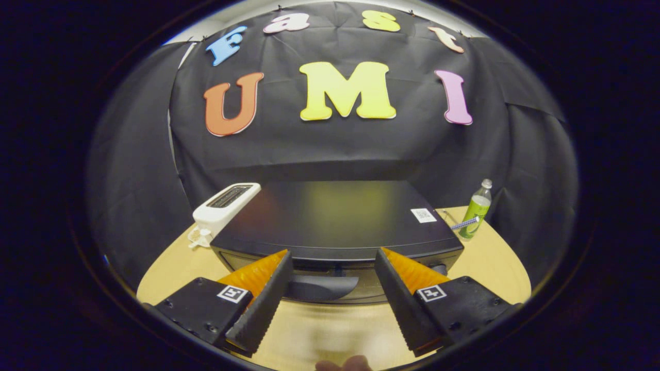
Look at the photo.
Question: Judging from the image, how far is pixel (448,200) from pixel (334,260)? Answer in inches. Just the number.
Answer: 27.4

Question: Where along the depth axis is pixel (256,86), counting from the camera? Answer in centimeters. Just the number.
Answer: 47.0

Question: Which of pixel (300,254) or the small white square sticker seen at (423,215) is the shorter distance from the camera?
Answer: pixel (300,254)

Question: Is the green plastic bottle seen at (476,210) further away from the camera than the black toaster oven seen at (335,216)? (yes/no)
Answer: yes

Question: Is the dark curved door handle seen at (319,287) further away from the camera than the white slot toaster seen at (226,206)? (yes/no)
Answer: no

